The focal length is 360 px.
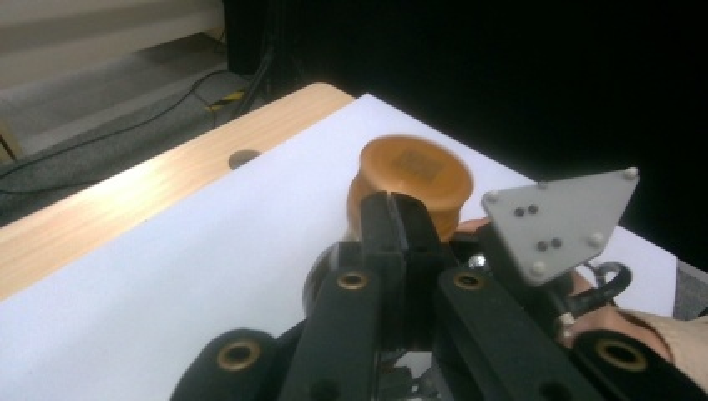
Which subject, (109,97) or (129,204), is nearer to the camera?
(129,204)

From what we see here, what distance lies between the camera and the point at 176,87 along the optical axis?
5.455ft

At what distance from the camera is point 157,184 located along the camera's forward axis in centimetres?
43.3

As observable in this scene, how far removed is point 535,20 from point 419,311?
0.901 meters

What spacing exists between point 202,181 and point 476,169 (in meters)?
0.375

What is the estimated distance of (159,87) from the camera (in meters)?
1.637

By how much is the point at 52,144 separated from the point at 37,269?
1274 millimetres

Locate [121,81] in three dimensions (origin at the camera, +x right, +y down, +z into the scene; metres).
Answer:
(-1.049, -0.540, 1.619)

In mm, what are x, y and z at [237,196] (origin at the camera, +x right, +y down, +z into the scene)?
(-133, -5, 414)

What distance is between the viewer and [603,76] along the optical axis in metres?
0.767

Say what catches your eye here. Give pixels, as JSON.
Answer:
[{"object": "round cap", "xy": [413, 177]}]

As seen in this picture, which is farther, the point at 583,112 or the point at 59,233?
the point at 583,112

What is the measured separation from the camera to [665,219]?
853 mm

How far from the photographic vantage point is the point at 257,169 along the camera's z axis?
0.449 meters

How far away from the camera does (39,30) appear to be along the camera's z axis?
1.098 m

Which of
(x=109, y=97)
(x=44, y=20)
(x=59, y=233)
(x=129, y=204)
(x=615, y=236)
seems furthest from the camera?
(x=109, y=97)

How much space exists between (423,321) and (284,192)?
14.30 inches

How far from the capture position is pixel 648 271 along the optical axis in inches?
17.57
